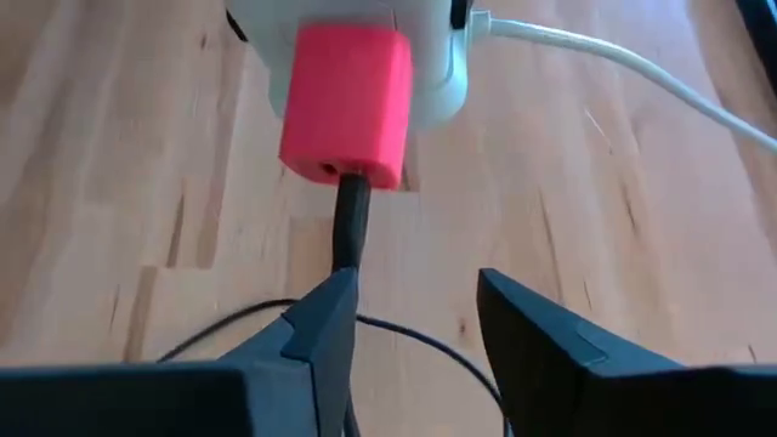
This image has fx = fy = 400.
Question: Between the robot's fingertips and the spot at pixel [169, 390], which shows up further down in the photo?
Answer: The spot at pixel [169, 390].

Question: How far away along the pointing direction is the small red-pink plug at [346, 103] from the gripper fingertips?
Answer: Approx. 1.5 centimeters.

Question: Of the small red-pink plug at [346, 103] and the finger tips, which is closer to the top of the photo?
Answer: The small red-pink plug at [346, 103].

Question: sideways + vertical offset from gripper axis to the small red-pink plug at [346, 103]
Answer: 2.2 centimeters left; 4.7 centimeters up.

